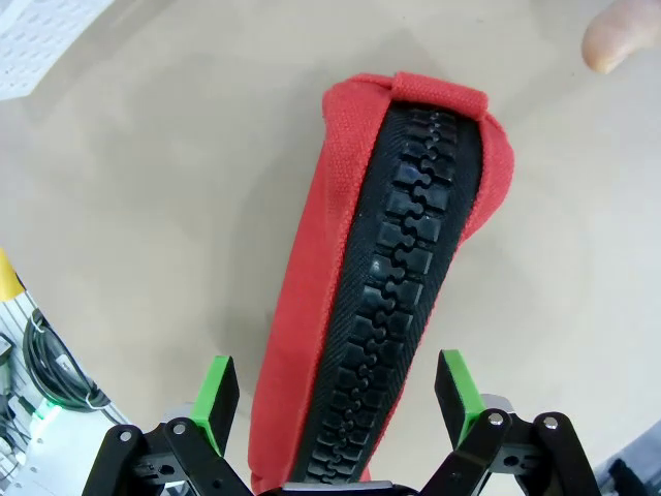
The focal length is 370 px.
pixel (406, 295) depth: 9.1 cm
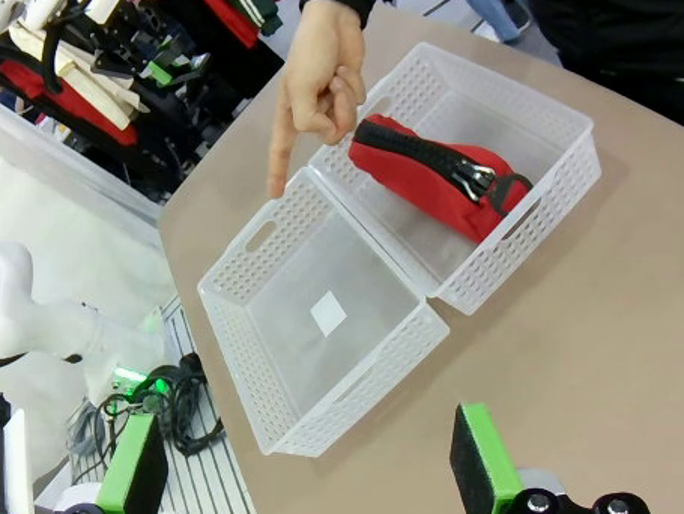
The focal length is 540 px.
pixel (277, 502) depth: 54.2 cm
